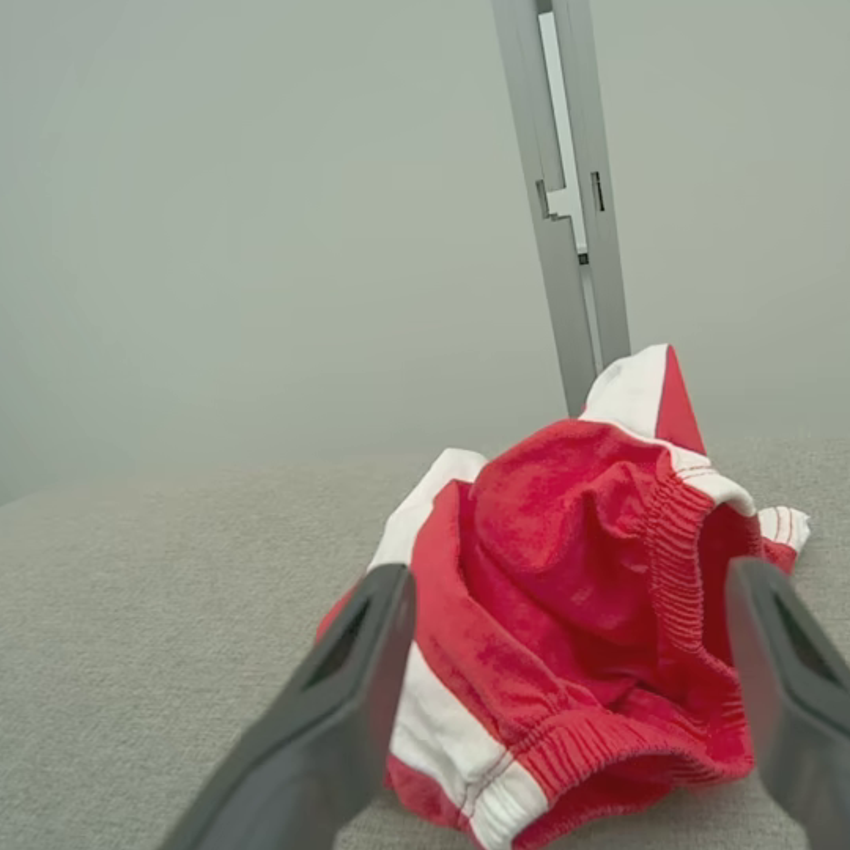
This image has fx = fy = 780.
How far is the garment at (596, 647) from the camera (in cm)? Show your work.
Real size ≈ 11.6 cm
Endpoints: (498, 458), (670, 787)
Size in pixels = √((670 - 498)² + (787 - 458)²) = 371 px
Distance = focal length · real size / size in pixels = 780 · 11.6 / 371 = 24.4 cm
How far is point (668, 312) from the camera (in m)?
0.779
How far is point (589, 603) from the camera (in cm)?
24.7
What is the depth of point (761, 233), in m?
0.722
